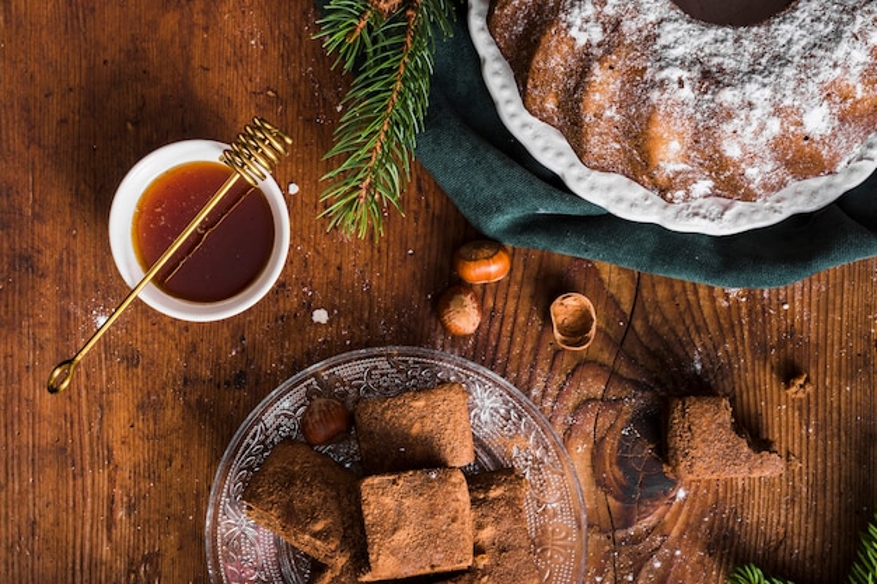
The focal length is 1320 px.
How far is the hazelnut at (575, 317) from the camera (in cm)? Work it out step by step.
Opposite edges: (572, 292), (572, 350)
Physical size ~ 2.6 cm
Size in pixels = 350 - 292 = 58 px
Distance from the camera = focal length * physical size / size in pixels = 1320 * 2.6 / 58 = 59.2 cm
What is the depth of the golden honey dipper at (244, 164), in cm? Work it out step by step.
Opposite edges: (278, 127), (49, 392)
Physical size ~ 14.1 cm
Size in pixels = sqrt((278 - 49)**2 + (392 - 127)**2) = 350 px
Distance from the camera = focal length * physical size / size in pixels = 1320 * 14.1 / 350 = 53.2 cm
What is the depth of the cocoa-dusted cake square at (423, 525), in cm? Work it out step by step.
Opposite edges: (364, 525), (474, 525)
Physical size ~ 4.5 cm
Size in pixels = 474 - 364 = 110 px
Distance from the camera = focal length * physical size / size in pixels = 1320 * 4.5 / 110 = 54.0 cm
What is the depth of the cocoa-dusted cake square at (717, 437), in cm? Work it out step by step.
Opposite edges: (667, 458), (782, 458)
Physical size ~ 5.0 cm
Size in pixels = 782 - 667 = 115 px
Distance from the camera = focal length * physical size / size in pixels = 1320 * 5.0 / 115 = 57.4 cm
